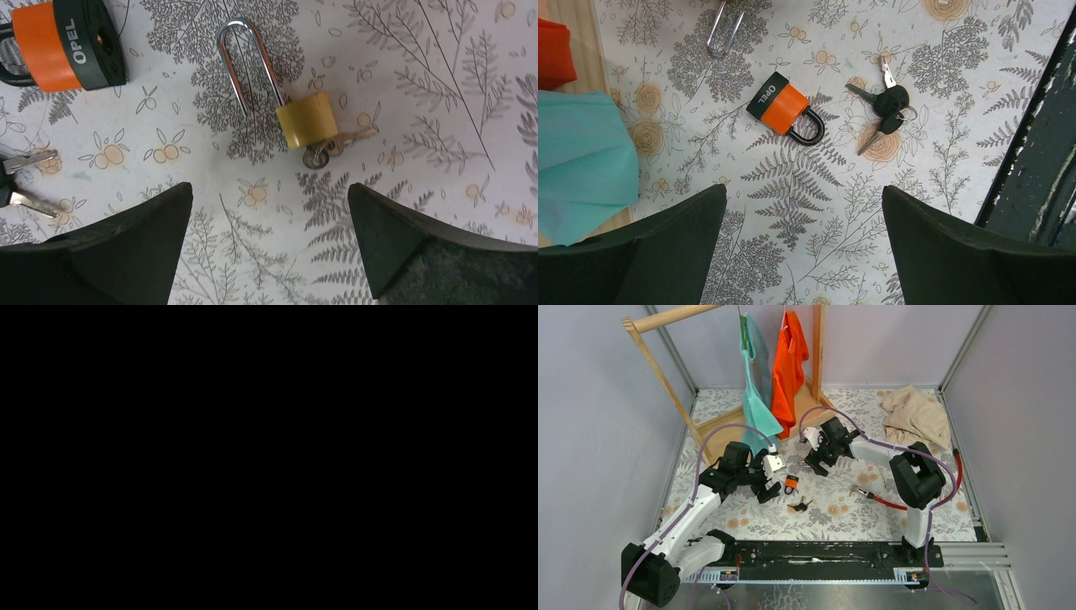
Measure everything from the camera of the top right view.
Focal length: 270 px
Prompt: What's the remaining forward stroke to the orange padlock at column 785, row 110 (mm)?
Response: ~109 mm.

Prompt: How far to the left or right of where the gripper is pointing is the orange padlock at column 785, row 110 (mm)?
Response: 19 mm to the left.

